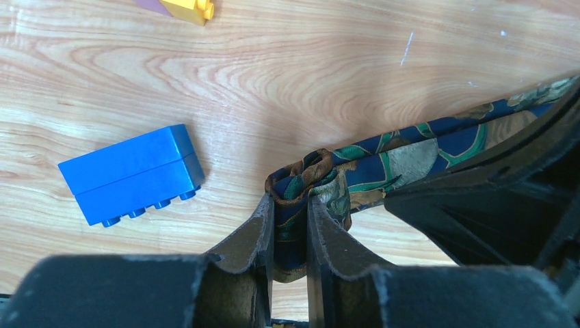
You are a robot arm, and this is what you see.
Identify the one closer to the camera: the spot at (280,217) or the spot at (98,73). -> The spot at (280,217).
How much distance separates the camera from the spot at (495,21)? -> Roughly 20.3 cm.
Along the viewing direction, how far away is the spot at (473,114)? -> Roughly 20.7 cm.
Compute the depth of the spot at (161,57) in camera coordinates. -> Roughly 18.4 cm.
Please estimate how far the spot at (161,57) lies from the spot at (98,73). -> Roughly 4.0 cm.
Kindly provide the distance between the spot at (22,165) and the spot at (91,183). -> Roughly 6.6 cm.
